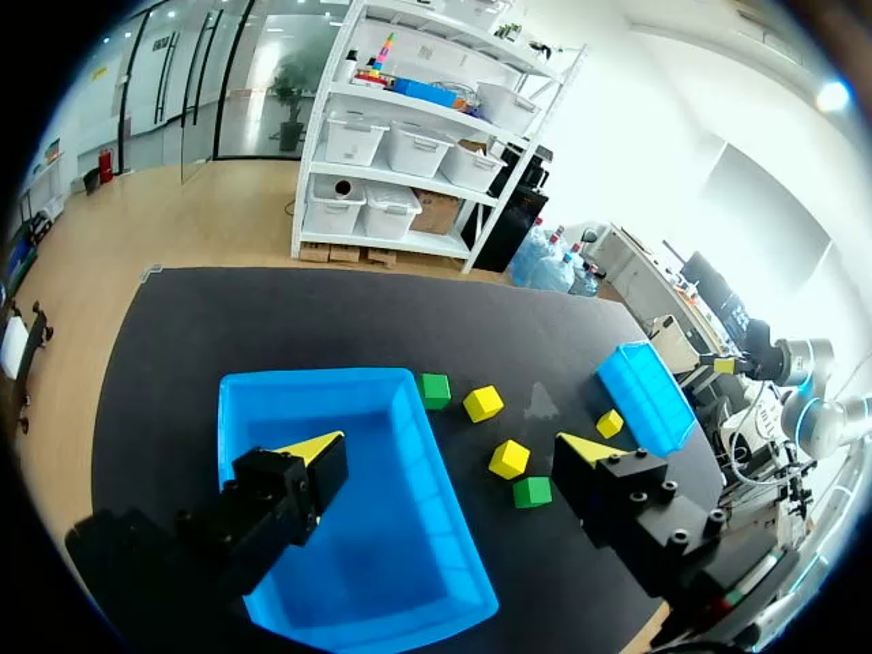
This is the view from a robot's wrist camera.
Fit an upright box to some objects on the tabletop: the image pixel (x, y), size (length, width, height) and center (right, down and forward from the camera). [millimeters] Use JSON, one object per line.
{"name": "yellow cube", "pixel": [508, 461], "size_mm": [37, 33, 29], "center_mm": [77, 148, 286]}
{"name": "yellow cube", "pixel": [481, 403], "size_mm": [34, 32, 30], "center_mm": [54, 94, 326]}

